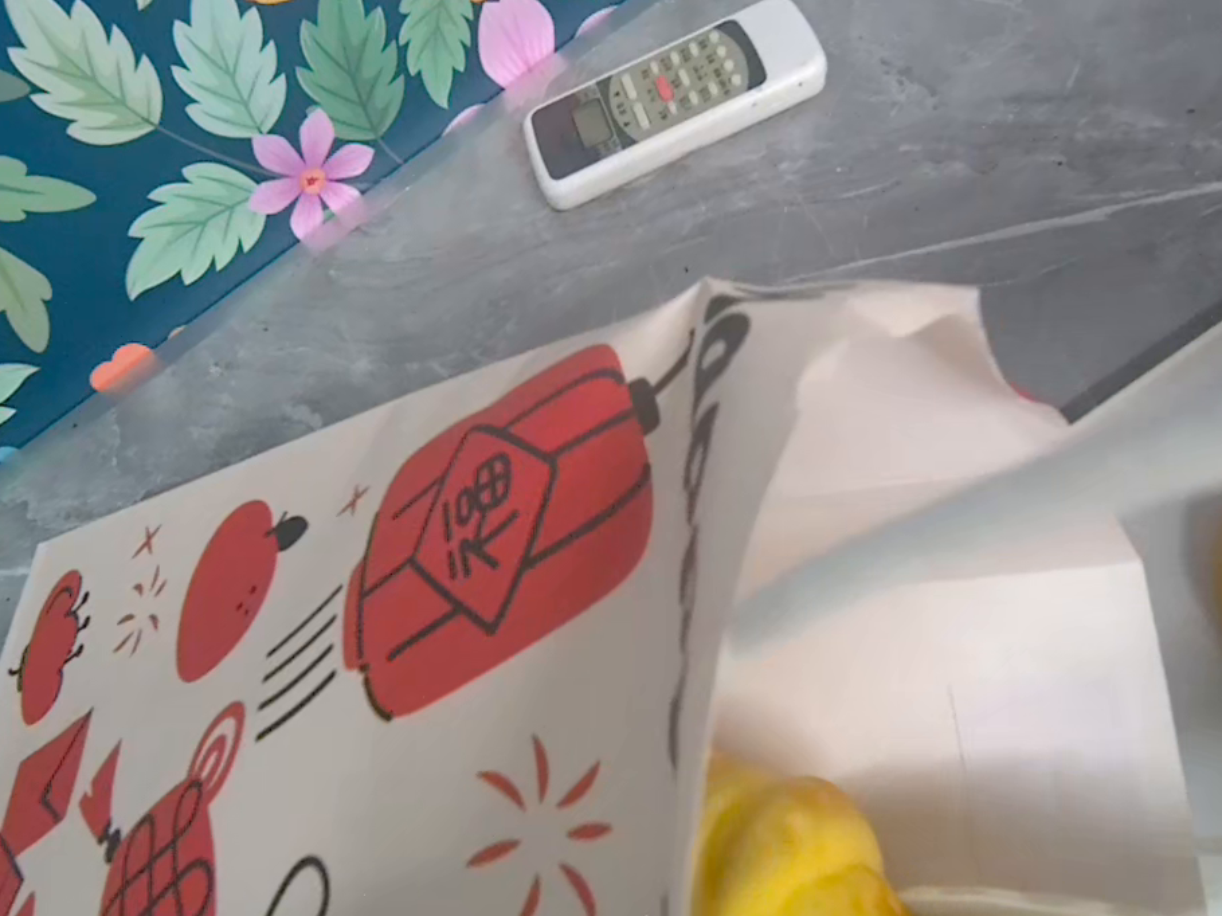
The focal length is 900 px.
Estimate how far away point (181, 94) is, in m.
0.392
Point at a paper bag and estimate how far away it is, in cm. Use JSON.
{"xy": [310, 853], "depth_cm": 14.0}
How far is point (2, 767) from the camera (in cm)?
22.1
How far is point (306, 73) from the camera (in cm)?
41.5
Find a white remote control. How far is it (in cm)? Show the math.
Pixel: (740, 70)
Edges: (535, 166), (814, 34)
Size in pixels = √((814 − 535)² + (166 − 34)²) = 309 px
Actual size ≈ 13.2 cm
Depth = focal length × actual size / size in pixels = 900 × 13.2 / 309 = 38.4 cm
